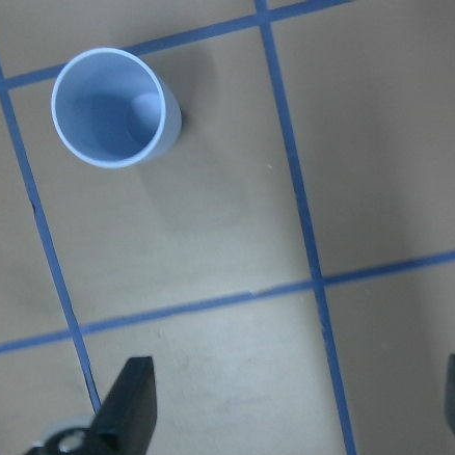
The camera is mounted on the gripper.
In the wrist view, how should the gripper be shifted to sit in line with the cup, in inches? To face the cup head-on, the hand should translate 5.8 inches to the left and 3.9 inches up.
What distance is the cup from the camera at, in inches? Looking through the camera, the cup is about 16.4 inches away.
